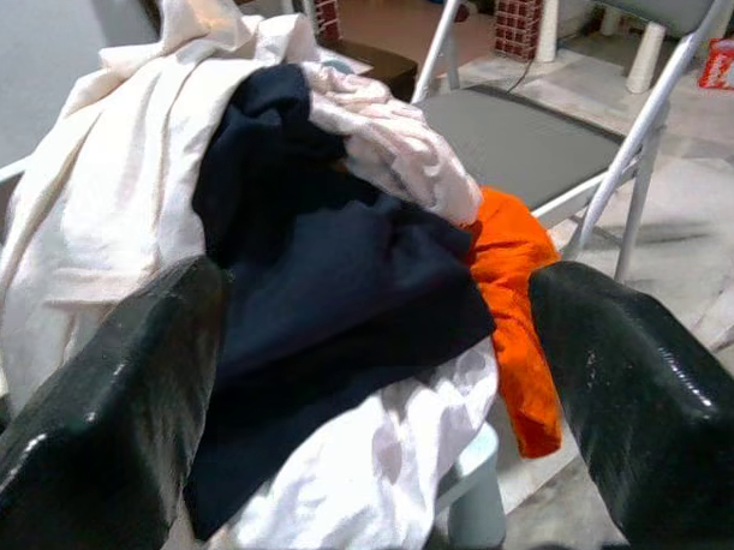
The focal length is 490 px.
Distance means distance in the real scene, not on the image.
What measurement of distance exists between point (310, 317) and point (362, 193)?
0.086 m

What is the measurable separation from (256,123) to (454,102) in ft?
2.466

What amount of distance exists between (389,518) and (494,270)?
0.166 m

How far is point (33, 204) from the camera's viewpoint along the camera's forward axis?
0.823ft

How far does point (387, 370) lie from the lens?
0.810 feet

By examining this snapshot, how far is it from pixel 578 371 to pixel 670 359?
0.067 feet

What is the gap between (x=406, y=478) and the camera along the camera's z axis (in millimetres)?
229

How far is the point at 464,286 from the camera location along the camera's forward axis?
10.30 inches

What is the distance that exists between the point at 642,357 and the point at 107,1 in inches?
50.79

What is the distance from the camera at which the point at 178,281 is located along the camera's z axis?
0.082m

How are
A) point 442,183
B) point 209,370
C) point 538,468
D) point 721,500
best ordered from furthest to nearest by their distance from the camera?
point 538,468, point 442,183, point 209,370, point 721,500

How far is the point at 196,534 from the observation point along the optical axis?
23.7 centimetres

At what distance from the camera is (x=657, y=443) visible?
6.3 cm

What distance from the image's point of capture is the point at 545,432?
1.027 feet

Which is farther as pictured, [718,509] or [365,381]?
[365,381]

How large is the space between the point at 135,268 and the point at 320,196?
104 millimetres

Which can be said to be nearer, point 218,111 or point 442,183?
point 218,111

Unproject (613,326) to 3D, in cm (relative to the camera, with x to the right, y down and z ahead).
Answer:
(3.7, 0.8, 7.3)

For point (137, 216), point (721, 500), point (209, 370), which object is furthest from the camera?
point (137, 216)

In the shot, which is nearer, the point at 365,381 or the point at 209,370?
the point at 209,370

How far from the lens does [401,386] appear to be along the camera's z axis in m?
0.252

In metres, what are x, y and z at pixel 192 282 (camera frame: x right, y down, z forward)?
(-0.031, 0.001, 0.085)

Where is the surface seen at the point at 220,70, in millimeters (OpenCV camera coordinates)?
(-78, -109, 255)
